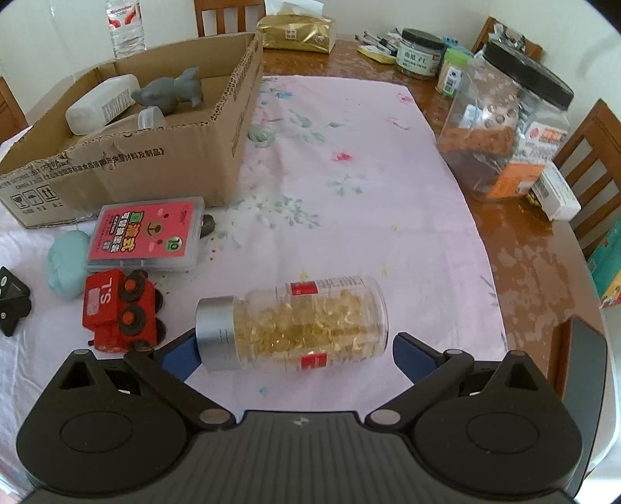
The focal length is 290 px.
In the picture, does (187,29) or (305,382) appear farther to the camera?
(187,29)

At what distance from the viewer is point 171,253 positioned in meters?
0.167

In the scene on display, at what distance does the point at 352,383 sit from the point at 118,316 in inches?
5.55

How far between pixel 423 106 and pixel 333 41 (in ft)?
0.785

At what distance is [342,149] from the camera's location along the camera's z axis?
253mm

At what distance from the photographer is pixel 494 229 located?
0.218 metres

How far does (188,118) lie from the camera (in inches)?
9.81

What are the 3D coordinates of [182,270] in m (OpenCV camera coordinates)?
(-0.075, 0.003, 0.173)

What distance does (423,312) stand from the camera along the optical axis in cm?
17.7

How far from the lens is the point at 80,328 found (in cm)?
16.0

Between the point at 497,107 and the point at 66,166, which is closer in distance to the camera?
the point at 66,166

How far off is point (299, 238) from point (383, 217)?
0.068 meters

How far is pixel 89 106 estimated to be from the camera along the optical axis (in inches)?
8.50

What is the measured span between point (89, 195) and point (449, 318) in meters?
0.282

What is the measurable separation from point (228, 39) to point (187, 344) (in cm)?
35.9

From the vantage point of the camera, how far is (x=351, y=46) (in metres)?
0.435

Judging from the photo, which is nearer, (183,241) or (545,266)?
(183,241)

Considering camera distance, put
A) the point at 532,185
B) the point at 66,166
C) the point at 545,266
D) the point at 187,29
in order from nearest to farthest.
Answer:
the point at 66,166, the point at 545,266, the point at 532,185, the point at 187,29

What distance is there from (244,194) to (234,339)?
12.9 centimetres

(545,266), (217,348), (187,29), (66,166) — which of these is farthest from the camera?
(187,29)

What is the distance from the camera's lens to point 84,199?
0.589 feet

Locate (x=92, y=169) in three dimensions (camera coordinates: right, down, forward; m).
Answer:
(-0.148, -0.068, 0.157)

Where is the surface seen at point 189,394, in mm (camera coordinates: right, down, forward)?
(-28, 32, 64)
